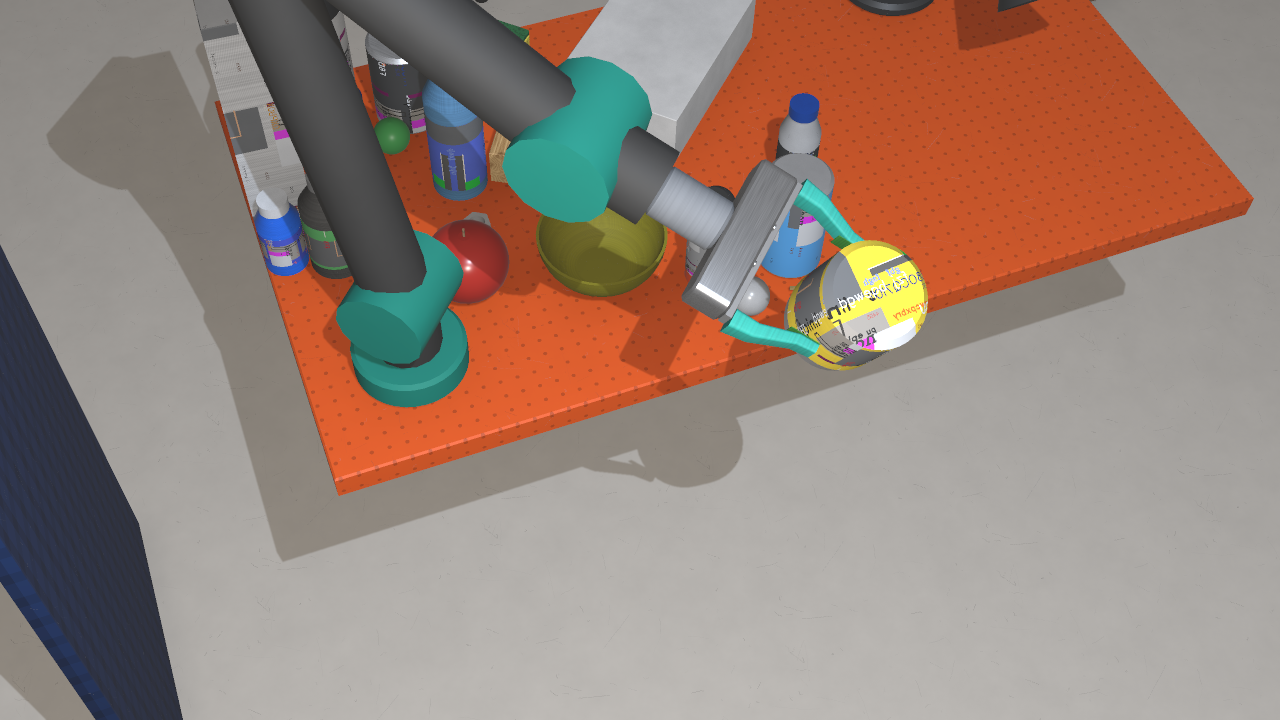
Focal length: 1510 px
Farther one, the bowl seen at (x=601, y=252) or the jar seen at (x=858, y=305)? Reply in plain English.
Ranking the bowl seen at (x=601, y=252) and the jar seen at (x=858, y=305) by depth, the farther comes out as the bowl.
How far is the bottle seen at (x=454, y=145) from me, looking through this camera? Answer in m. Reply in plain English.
From the lens, the bottle seen at (x=454, y=145) is about 1.52 m away.
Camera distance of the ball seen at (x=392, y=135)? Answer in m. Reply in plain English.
Looking through the camera, the ball seen at (x=392, y=135) is about 1.60 m away.
